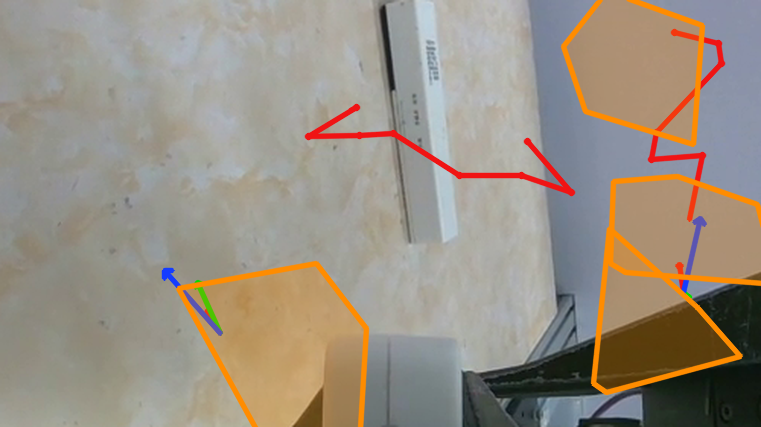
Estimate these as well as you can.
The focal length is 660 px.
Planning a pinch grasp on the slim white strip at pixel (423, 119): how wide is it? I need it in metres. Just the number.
0.035
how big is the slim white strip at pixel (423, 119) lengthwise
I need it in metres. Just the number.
0.150
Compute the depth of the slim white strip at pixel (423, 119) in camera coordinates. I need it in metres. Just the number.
0.414
